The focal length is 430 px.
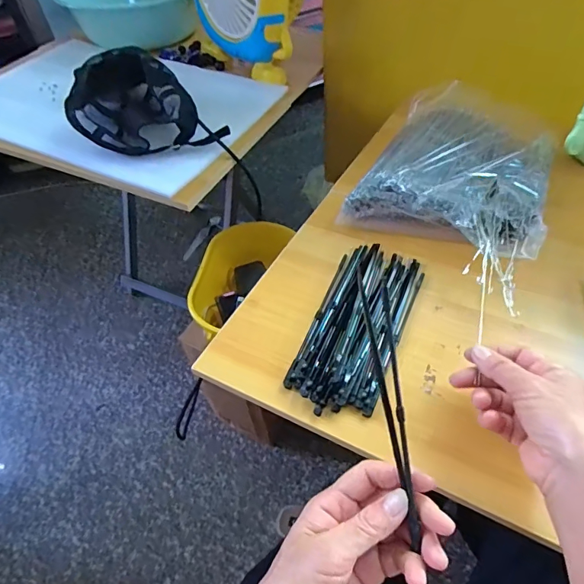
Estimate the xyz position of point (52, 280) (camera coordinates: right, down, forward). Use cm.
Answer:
(-67.4, -2.8, 123.8)

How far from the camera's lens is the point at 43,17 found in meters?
1.259

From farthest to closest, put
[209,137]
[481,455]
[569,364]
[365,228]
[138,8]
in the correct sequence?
1. [138,8]
2. [209,137]
3. [365,228]
4. [569,364]
5. [481,455]

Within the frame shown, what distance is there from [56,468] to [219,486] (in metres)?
0.339

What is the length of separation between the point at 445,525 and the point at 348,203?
351mm

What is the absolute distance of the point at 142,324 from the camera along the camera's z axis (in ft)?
3.639

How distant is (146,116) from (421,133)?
378mm

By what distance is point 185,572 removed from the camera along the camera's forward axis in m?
0.732

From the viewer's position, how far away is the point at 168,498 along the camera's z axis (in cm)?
83.3

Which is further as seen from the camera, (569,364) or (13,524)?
(13,524)

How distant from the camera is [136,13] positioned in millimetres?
961

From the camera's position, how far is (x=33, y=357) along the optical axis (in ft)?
3.473

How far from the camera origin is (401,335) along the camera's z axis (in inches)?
16.19

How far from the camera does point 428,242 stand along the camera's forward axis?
0.485 m

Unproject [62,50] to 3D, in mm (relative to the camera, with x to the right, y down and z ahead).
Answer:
(-471, -496, 922)

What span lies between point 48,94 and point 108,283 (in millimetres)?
558

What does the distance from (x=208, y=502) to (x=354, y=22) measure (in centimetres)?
87.9

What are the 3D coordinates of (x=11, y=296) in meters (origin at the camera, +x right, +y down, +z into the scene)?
(-0.756, 0.016, 1.186)

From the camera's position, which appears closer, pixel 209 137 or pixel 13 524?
pixel 209 137

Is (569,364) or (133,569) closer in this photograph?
(569,364)

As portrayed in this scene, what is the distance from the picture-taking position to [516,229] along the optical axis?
43.1cm

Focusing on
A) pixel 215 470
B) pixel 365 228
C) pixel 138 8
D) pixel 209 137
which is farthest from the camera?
pixel 138 8

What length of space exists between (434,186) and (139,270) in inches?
37.83
